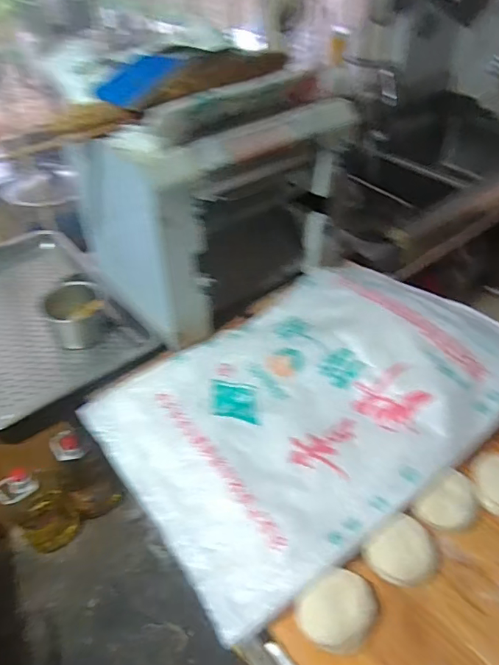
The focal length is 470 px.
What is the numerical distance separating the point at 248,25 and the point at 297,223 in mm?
830

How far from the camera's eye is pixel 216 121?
0.822 meters

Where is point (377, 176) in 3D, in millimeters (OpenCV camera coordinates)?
(515, -627, 1892)

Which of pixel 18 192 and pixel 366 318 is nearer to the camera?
pixel 366 318

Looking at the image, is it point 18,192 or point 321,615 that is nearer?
point 321,615

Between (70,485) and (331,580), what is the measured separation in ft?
3.710

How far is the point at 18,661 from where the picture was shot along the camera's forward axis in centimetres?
131.6

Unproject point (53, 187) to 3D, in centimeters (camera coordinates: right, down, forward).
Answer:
(-66.4, -48.9, 159.7)

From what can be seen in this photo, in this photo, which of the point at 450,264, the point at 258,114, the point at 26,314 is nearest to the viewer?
the point at 258,114

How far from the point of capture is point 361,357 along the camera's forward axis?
0.894m

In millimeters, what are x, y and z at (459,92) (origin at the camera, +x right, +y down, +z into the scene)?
(945, -1080, 2122)

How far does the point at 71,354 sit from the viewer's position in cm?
106.8

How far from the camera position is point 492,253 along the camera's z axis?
240.2cm

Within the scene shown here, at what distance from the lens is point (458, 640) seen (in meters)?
0.613

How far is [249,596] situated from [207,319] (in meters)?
0.530

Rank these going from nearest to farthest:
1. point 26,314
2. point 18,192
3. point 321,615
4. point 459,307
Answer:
point 321,615 → point 459,307 → point 26,314 → point 18,192

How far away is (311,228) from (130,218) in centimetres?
44.0

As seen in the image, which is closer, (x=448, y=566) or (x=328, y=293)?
(x=448, y=566)

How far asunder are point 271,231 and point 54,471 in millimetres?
1033

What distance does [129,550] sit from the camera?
1533mm

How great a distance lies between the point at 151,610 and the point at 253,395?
0.948 metres

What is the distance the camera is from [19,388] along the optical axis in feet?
3.208

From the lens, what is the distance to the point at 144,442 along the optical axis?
81.7 centimetres
